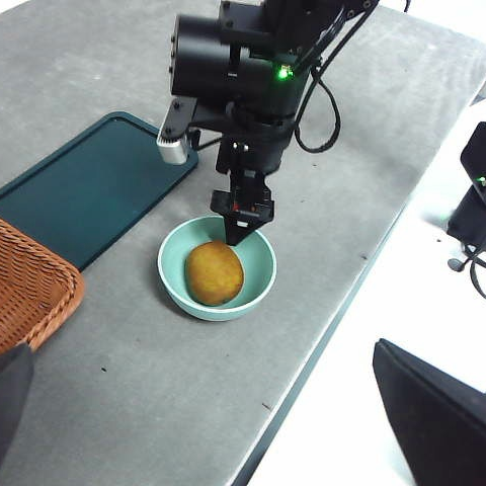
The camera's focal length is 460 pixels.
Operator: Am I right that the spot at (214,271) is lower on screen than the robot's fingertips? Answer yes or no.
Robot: no
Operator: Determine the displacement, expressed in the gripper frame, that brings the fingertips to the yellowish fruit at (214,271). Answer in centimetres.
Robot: right by 0.8 centimetres, down by 12.1 centimetres, forward by 32.5 centimetres
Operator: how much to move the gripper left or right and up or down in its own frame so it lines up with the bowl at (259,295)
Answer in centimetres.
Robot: right by 5.3 centimetres, down by 13.6 centimetres
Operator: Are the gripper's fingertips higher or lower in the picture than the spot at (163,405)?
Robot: higher
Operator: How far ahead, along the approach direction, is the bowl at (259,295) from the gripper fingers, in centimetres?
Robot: ~30.3 centimetres
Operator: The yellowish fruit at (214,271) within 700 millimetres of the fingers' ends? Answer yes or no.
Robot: yes
